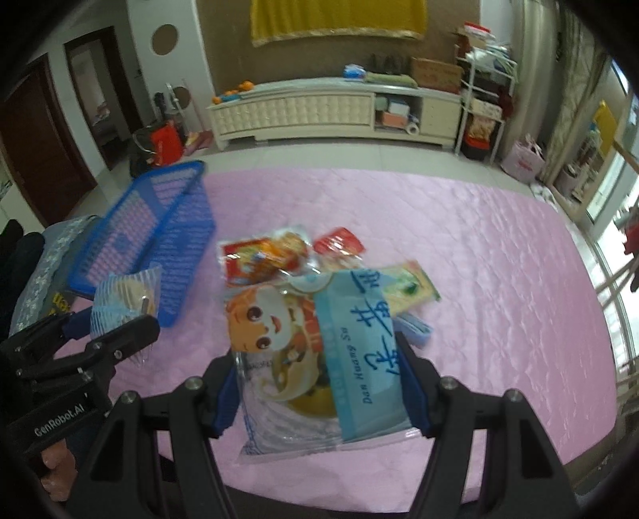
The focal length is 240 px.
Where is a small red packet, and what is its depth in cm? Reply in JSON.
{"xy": [340, 241], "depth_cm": 36.7}
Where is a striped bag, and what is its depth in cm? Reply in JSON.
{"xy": [123, 295], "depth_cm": 14.6}
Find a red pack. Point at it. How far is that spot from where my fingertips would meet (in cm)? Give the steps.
Where the fingertips would meet: at (322, 338), depth ~ 12.9 cm
Red pack: at (255, 260), depth ~ 31.5 cm
Forward = object depth - fingertip depth = 31.5 - 12.9 = 18.6 cm
Right of the fingertips ~ -8.7 cm
Down from the fingertips ~ -5.2 cm
Total distance = sqrt(forward**2 + right**2 + down**2) = sqrt(18.6**2 + (-8.7)**2 + (-5.2)**2) = 21.2 cm
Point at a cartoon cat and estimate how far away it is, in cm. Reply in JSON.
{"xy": [279, 331], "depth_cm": 9.6}
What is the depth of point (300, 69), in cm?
134.1
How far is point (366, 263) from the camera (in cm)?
34.9
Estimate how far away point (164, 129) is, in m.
1.381
